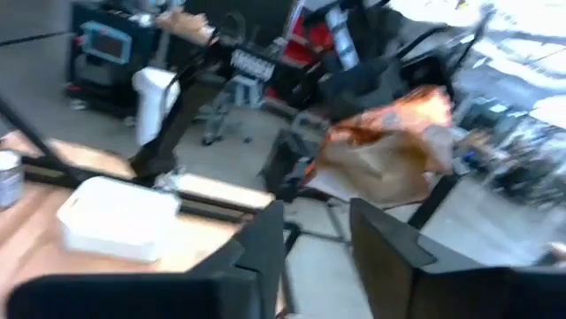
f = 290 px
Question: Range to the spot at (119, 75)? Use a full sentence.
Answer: In this image, the depth of the spot at (119, 75) is roughly 238.6 centimeters.

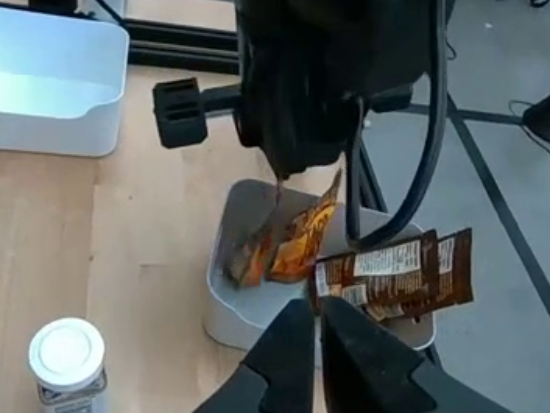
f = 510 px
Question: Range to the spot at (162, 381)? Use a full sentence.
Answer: In this image, the depth of the spot at (162, 381) is roughly 41.1 centimeters.

